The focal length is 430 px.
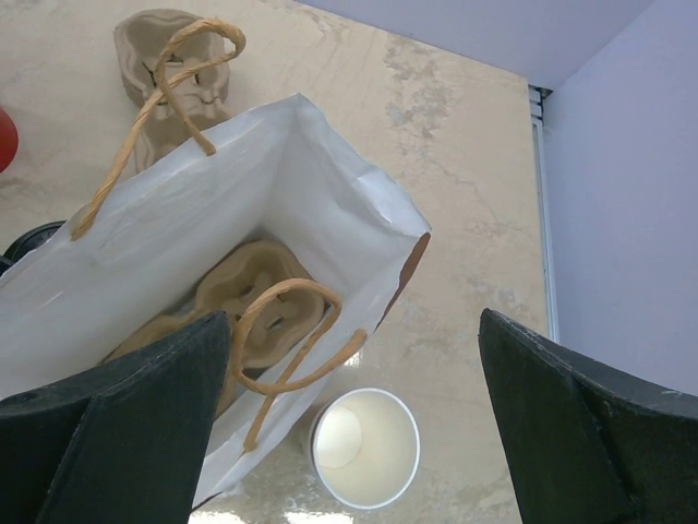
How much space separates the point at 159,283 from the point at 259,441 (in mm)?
177

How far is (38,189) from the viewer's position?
0.430 meters

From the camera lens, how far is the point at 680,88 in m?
0.511

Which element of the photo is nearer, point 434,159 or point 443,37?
point 434,159

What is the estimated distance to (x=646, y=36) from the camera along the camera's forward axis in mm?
569

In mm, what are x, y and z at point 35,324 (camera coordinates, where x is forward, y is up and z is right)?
(219, -29, -167)

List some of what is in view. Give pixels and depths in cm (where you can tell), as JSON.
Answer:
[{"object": "open bag", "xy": [274, 186], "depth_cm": 34.3}, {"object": "lidless white cup", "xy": [362, 448], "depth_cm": 42.8}, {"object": "cardboard carrier", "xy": [256, 288]}]

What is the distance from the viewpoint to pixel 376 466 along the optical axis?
38.4 centimetres

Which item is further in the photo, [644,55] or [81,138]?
[644,55]

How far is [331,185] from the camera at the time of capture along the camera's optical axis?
280 millimetres

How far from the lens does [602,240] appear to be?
57.9 cm

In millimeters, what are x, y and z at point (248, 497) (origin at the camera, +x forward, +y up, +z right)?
(409, -220, -105)

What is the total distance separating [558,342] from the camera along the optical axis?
1.992ft

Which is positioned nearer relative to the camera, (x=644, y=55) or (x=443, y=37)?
(x=644, y=55)

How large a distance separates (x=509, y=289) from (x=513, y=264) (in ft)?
0.124

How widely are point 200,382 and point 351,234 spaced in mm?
197

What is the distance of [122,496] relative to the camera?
0.081 metres
